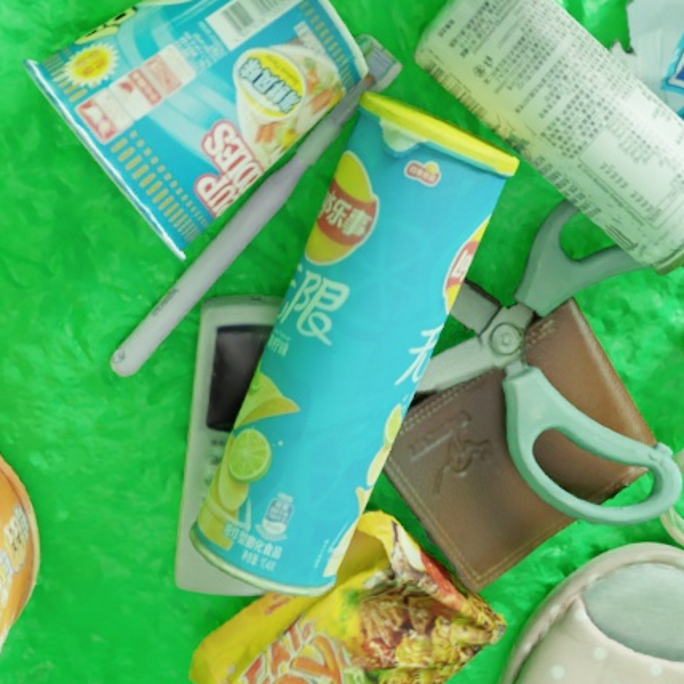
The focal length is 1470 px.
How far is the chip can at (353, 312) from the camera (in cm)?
63.4
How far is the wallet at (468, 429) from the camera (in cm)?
71.5
